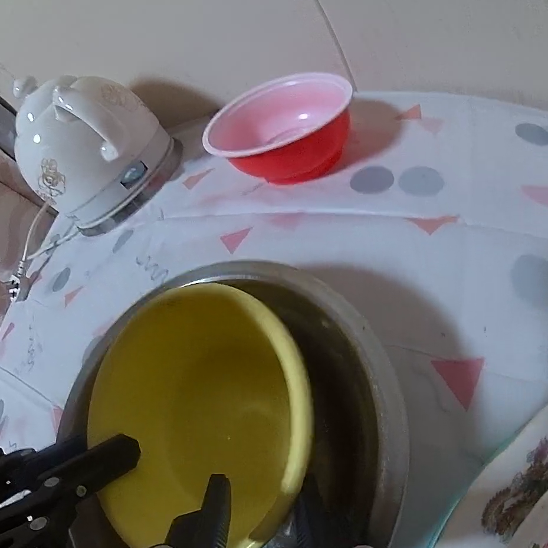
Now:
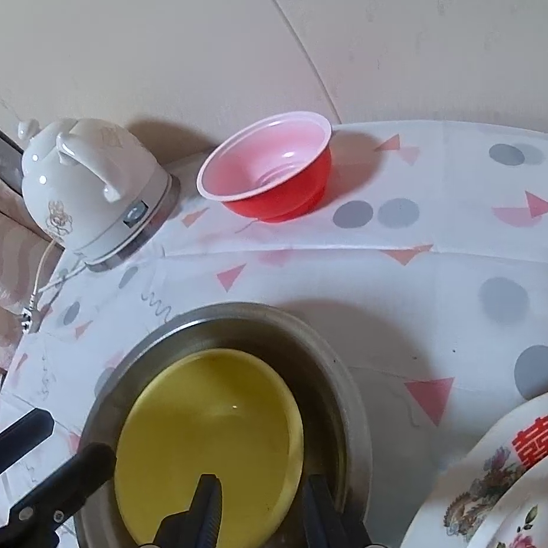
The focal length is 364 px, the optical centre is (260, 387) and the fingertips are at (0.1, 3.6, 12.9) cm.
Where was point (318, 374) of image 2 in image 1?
[343, 345]
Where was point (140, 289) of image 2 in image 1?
[135, 253]
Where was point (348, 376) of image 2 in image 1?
[380, 349]
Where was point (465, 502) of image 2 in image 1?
[504, 498]
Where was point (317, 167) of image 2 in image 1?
[334, 128]
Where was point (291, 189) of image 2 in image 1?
[305, 149]
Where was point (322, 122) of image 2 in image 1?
[342, 84]
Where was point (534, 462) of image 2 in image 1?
out of view
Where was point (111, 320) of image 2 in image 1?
[103, 285]
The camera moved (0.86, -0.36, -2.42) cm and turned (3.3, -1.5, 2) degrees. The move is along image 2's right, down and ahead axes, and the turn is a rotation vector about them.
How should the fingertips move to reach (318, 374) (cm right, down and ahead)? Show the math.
Same point in image 1: (343, 345)
Lens distortion: small
With the camera's turn undone = (343, 345) rotated by (-3.3, 1.5, -2) degrees = (351, 363)
Disparity in x = 351 - 318 = 33 px
Pixels from centre = 351 - 260 = 91 px
Depth = (focal length · move right - pixels from centre · move ahead) / disparity = (364 · 0.86 - 91 · (-2.42)) / 33 = (313.04 - (-220.22)) / 33 = 533.26 / 33 = 16.2 cm
Right of the camera = (x - centre x) · depth / focal length = (318 - 260) · 16.2 / 364 = 2.6 cm
Down from the camera = (y - centre y) · depth / focal length = (374 - 387) · 16.2 / 364 = -0.6 cm
From the fingertips = (right, down, depth) - fingertips = (2.6, -0.6, 16.2) - (0.1, 3.6, 12.9) = (2.5, -4.2, 3.3) cm
Would closing now pinch that exact spot? no
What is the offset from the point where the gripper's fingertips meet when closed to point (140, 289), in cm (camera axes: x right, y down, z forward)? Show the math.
Same point in image 1: (135, 253)
Lens distortion: too large to triangulate
Estimated depth ≈ 32.1 cm
Right of the camera ≈ -11.4 cm
Down from the camera ≈ -9.2 cm
From the fingertips = (right, down, depth) - fingertips = (-11.4, -9.2, 32.1) - (0.1, 3.6, 12.9) = (-11.5, -12.8, 19.2) cm
Would closing now pinch that exact spot? no
